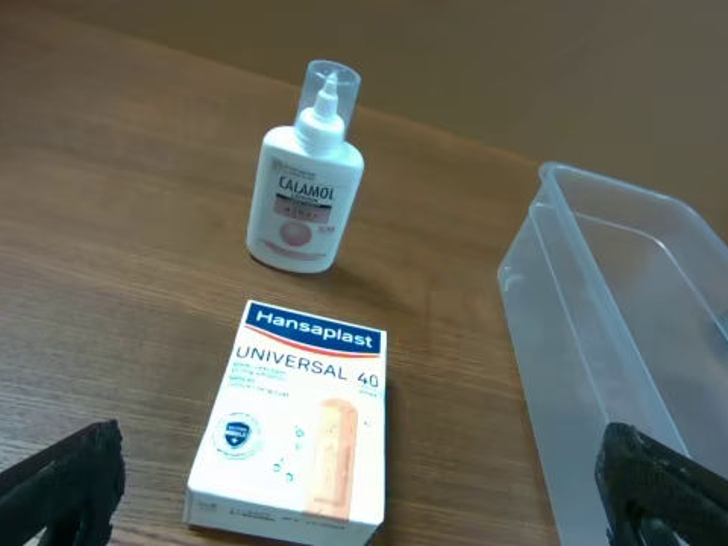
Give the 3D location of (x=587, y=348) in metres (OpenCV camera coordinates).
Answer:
(0.121, 0.041, 0.266)

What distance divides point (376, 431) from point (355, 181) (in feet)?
0.495

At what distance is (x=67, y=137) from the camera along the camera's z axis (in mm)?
391

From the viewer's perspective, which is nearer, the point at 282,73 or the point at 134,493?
the point at 134,493

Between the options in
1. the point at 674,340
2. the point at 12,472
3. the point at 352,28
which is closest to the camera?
the point at 12,472

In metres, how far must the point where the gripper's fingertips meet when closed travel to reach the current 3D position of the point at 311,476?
0.126

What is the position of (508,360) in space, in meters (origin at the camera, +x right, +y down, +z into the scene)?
(0.102, 0.061, 0.346)

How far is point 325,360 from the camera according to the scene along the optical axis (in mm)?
251

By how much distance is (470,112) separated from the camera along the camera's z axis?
59.2 centimetres

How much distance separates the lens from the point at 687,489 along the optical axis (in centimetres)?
7.0

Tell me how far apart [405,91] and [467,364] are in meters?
0.374

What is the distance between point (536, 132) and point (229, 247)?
0.425m

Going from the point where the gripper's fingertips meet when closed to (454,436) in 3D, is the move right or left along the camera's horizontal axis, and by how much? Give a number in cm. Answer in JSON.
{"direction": "right", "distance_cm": 5.4}

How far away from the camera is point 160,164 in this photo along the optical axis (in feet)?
1.305

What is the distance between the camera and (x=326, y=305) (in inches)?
13.22

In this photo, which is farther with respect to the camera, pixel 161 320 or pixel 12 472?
pixel 161 320

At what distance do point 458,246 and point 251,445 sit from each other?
0.275 m

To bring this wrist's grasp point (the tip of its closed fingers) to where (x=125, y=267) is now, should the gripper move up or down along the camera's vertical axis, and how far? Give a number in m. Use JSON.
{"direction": "up", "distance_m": 0.037}

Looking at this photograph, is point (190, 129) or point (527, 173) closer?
point (190, 129)

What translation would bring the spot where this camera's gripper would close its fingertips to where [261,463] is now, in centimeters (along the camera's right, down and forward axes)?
(-4.2, 4.6, 11.1)

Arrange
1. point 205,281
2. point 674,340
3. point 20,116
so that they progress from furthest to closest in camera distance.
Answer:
point 20,116 > point 674,340 > point 205,281

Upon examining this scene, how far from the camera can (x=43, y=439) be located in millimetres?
224

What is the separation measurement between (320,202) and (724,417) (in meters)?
0.291

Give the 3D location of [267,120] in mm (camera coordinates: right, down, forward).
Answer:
(-98, -155, 502)

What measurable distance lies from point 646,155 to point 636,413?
499mm

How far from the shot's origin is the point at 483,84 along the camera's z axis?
571 millimetres

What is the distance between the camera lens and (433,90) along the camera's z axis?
579 millimetres
